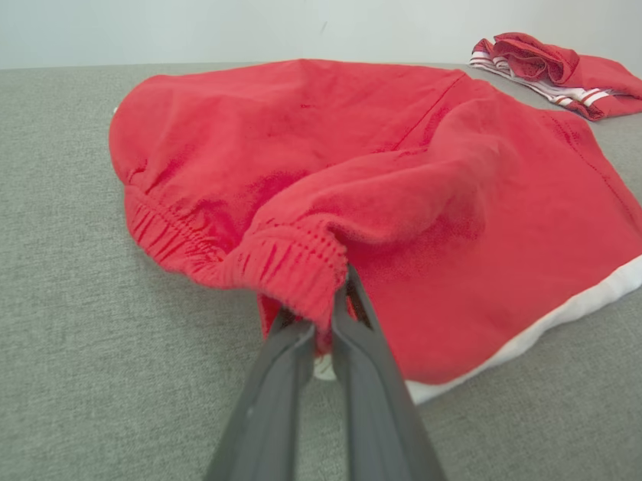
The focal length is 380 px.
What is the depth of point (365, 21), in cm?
55.4
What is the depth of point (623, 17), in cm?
70.5
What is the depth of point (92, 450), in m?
0.120
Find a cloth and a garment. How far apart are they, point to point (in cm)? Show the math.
Cloth: pixel (584, 82), depth ~ 37.5 cm
Garment: pixel (299, 164), depth ~ 17.0 cm
Difference across the image ~ 31.2 cm
Depth difference = 37.5 - 17.0 = 20.5 cm
Distance = sqrt(difference across the image**2 + depth difference**2) = sqrt(31.2**2 + 20.5**2) = 37.3 cm
